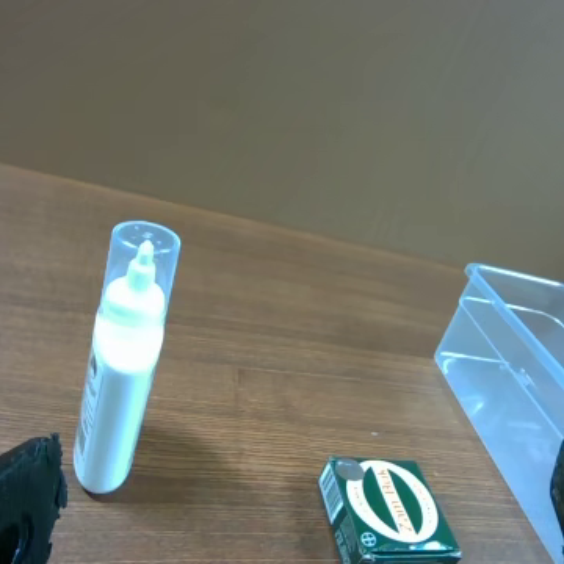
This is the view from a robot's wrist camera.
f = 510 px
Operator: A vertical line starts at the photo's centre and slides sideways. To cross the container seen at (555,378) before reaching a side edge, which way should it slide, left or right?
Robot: right
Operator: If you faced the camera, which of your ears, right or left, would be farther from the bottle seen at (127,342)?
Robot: left
